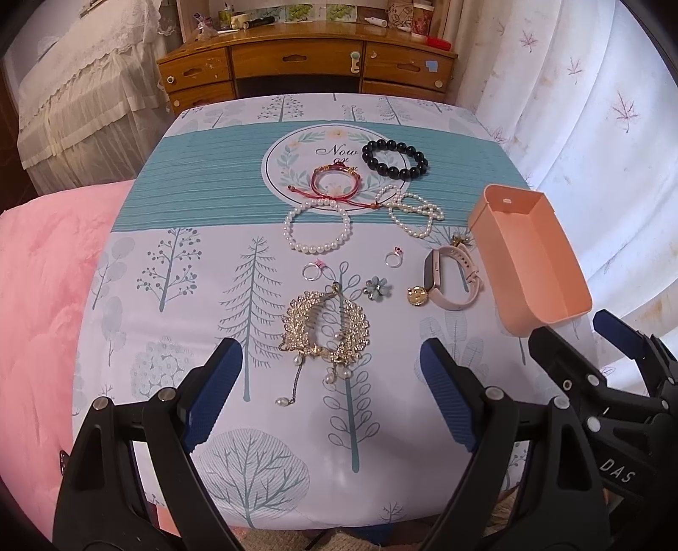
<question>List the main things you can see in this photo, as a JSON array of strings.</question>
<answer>["black bead bracelet", "red cord bracelet", "white bead bracelets", "rings", "watch with a pink strap", "gold-coloured jewelry with white beads", "orange-pink open container", "tree-print tablecloth", "wooden desk with drawers", "white curtain", "pink bedding", "black gripper jaws"]</answer>
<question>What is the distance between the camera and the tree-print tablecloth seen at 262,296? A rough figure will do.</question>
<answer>21 cm</answer>
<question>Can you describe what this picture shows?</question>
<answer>Black gripper jaws reach over a table with a tree-print cloth, where bracelets, rings, a watch and other jewelry lie beside an orange-pink container.</answer>
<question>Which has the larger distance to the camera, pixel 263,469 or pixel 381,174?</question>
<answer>Pixel 381,174</answer>
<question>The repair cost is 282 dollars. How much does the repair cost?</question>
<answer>The repair costs 282 dollars.</answer>
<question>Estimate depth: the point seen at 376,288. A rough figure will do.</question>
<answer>22 cm</answer>
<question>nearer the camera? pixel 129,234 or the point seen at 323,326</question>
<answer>The point seen at 323,326</answer>
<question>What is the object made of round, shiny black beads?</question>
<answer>A beaded bracelet</answer>
